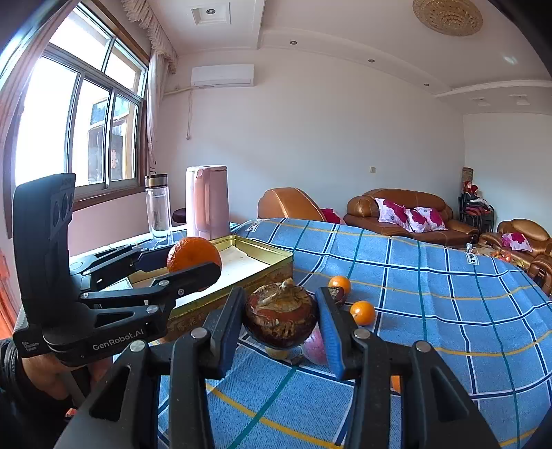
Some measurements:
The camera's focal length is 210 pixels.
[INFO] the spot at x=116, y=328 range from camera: 0.08 meters
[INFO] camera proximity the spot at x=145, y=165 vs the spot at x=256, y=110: the spot at x=145, y=165
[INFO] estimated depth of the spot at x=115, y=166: 1.58 meters
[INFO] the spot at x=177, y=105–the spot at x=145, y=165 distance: 0.93 meters
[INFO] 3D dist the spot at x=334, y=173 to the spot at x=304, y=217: 1.55 meters
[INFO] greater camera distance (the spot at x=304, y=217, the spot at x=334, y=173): the spot at x=334, y=173
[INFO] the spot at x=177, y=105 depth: 2.10 meters
